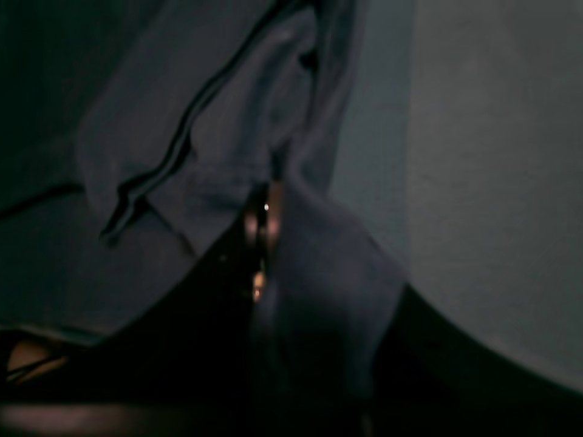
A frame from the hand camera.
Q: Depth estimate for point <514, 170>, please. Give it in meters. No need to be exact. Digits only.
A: 0.11
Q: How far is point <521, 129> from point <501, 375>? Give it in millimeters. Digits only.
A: 89
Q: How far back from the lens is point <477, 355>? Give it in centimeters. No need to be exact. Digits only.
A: 5
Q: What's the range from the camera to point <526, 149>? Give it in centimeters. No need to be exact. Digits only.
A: 11
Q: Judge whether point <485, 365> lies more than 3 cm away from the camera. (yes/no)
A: yes
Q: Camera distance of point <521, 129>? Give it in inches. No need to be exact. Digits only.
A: 4
